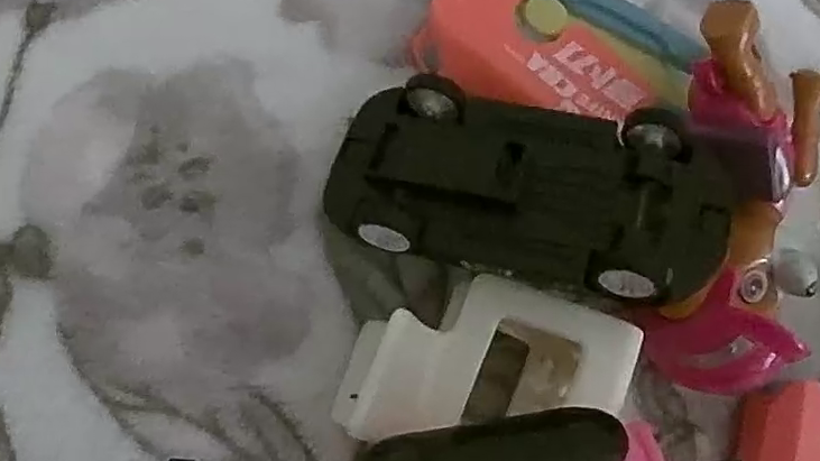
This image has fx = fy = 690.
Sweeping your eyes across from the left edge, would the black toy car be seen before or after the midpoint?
after
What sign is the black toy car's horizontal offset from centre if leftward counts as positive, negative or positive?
negative
